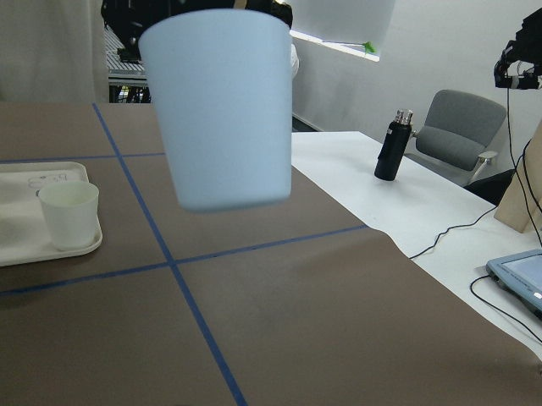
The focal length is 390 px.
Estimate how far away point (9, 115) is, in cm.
98.5
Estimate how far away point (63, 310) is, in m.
0.474
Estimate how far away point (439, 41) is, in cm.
262.4
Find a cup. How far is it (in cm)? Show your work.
Position in the image: (69, 202)
Endpoints: (68, 181), (68, 249)
Size in pixels = 249 - 181 = 68 px
Actual size ≈ 10.0 cm
Distance = focal length * actual size / size in pixels = 390 * 10.0 / 68 = 57.4 cm
